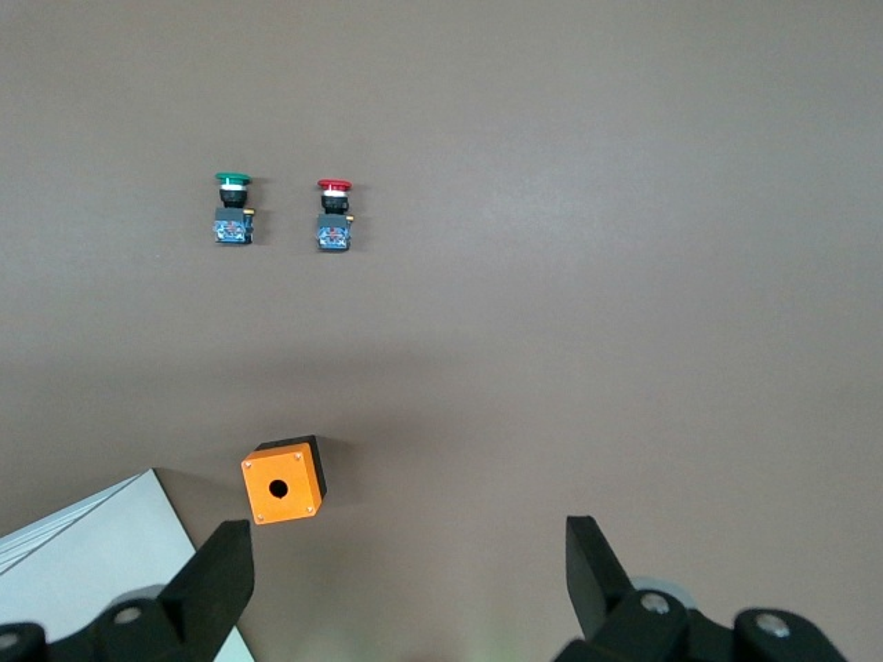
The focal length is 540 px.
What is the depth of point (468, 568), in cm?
69.2
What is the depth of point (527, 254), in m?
0.641
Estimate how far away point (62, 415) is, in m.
0.665
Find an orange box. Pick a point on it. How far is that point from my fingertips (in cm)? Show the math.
Where the fingertips would meet: pixel (409, 527), depth ≈ 16.4 cm
Orange box: pixel (283, 475), depth ≈ 60.8 cm
Forward = object depth - fingertip depth = 60.8 - 16.4 = 44.4 cm
Right of the fingertips ≈ -17.3 cm
Down from the fingertips ≈ 10.2 cm
Total distance = √(forward² + right² + down²) = √(44.4² + (-17.3)² + 10.2²) = 48.7 cm
